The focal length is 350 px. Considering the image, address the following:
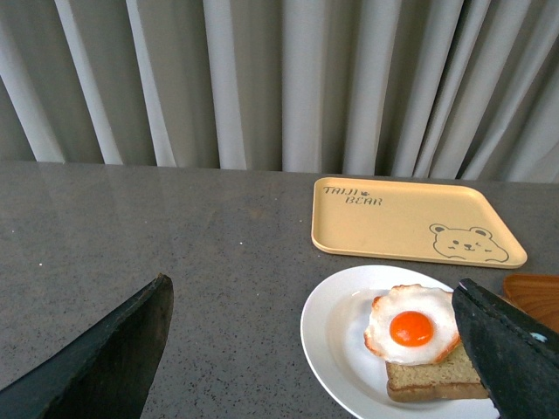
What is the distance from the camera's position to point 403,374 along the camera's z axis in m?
0.317

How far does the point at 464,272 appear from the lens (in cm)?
46.6

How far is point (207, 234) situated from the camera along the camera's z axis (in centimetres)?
54.4

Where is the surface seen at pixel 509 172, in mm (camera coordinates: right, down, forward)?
(468, -86, 702)

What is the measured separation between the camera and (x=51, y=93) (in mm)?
692

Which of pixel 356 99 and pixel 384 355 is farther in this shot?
pixel 356 99

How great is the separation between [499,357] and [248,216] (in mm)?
518

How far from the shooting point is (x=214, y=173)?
738mm

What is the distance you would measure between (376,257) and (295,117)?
1.030 feet

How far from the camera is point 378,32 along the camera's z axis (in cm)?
55.7

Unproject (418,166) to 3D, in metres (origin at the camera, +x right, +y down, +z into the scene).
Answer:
(0.283, -0.098, 0.704)

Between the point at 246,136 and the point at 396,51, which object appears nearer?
the point at 396,51

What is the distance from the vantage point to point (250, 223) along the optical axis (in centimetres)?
56.9

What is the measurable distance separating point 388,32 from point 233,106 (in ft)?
0.937

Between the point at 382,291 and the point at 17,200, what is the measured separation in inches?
25.94

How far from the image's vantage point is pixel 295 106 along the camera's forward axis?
64.5 centimetres

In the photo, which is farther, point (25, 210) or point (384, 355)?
point (25, 210)

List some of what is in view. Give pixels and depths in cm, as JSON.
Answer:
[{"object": "round white shallow plate", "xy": [336, 350], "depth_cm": 35.4}, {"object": "dome-edged brown bread slice", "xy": [428, 380], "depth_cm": 30.9}, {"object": "white-and-orange fried egg", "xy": [410, 327], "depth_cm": 33.4}]
